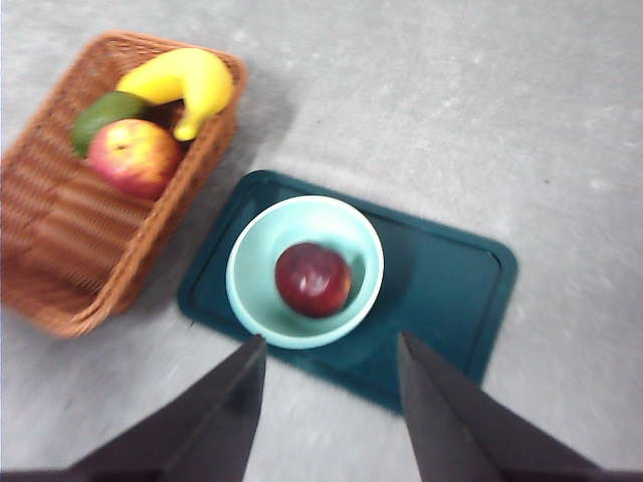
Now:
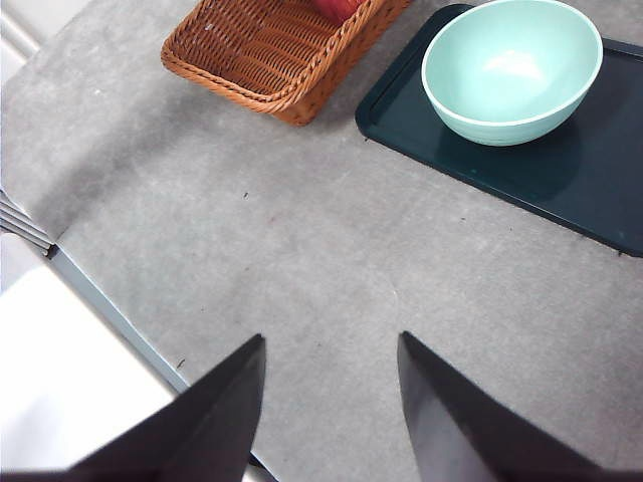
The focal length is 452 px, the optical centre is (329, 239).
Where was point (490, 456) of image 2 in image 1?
on the gripper
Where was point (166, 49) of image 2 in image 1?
out of view
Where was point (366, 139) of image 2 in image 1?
[192, 323]
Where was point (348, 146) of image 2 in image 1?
[174, 333]
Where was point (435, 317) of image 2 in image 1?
out of view
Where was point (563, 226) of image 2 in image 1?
[378, 407]
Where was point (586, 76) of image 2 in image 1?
[373, 275]
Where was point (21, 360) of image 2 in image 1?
out of view
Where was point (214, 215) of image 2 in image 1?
[36, 435]
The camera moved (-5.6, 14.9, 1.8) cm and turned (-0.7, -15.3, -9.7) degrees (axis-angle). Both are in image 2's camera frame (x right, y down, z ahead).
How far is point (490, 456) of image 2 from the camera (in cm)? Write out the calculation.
Match in image 1: it moves with the camera, so can't triangulate
Estimated depth ≈ 6.9 cm
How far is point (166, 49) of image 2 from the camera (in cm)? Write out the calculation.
Match in image 1: out of view, so can't triangulate
Estimated depth ≈ 45.5 cm
